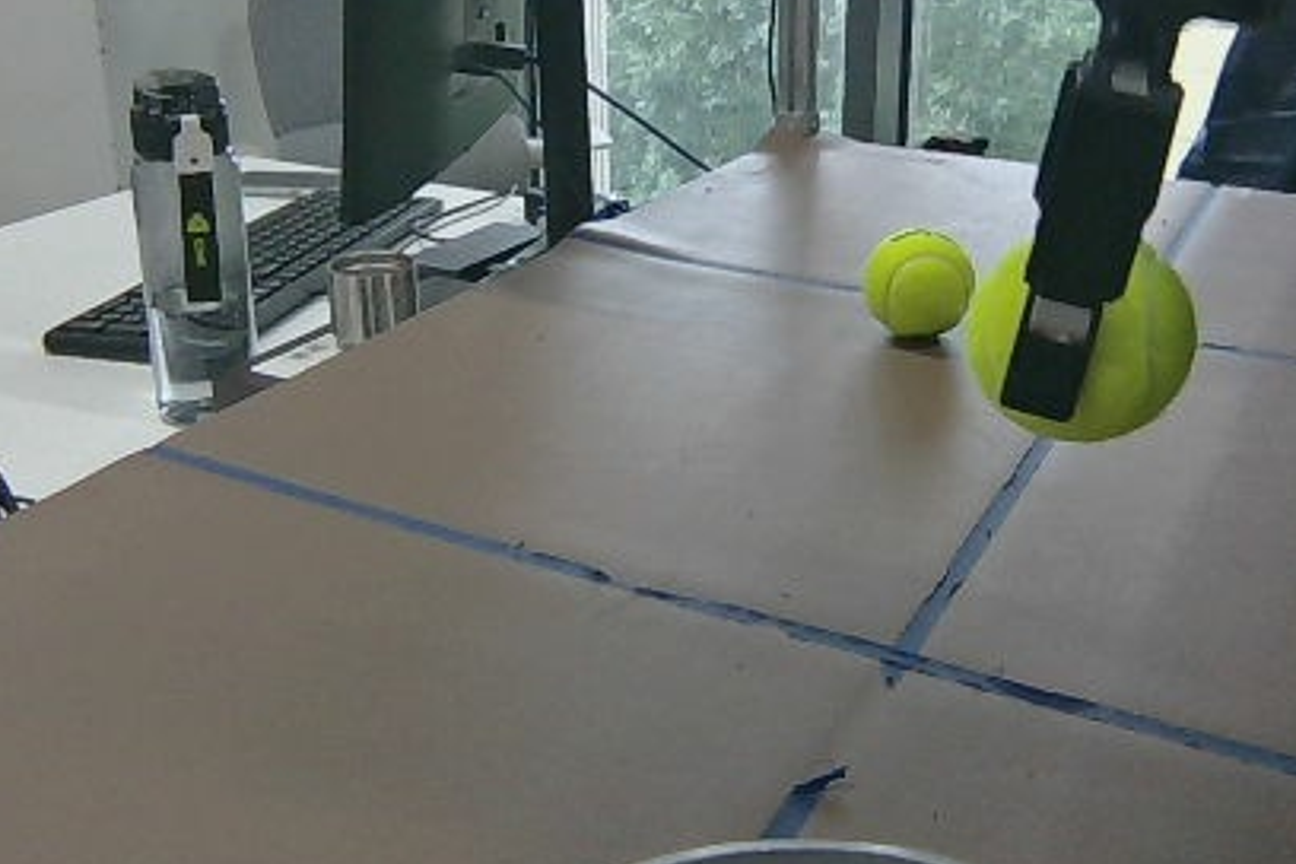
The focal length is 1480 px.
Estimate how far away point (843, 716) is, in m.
0.536
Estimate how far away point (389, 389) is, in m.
0.826
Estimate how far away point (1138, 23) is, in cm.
38.9
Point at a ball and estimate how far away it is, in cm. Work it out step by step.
Location: (922, 271)
Edges: (918, 230), (918, 338)
Size in pixels = 338 - 230 = 108 px
Actual size ≈ 6.5 cm
Distance = focal length * actual size / size in pixels = 1480 * 6.5 / 108 = 89.1 cm
